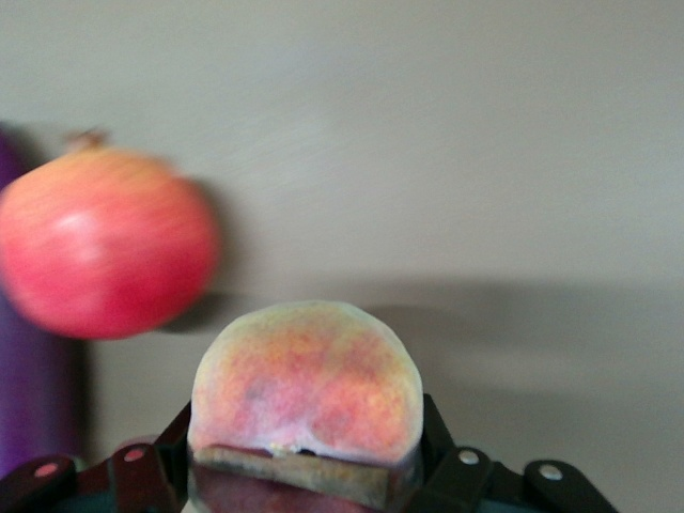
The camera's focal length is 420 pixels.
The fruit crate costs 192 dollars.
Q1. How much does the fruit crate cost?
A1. 192 dollars

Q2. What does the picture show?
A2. A black gripper holds a rounded pinkish-yellow object above a pale surface, with a red pomegranate and a purple object to the left.

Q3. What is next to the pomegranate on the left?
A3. a purple object

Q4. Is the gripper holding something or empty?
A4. holding something

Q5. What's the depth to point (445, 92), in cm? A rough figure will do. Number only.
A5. 19

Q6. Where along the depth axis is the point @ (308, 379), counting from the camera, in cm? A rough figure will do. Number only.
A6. 11

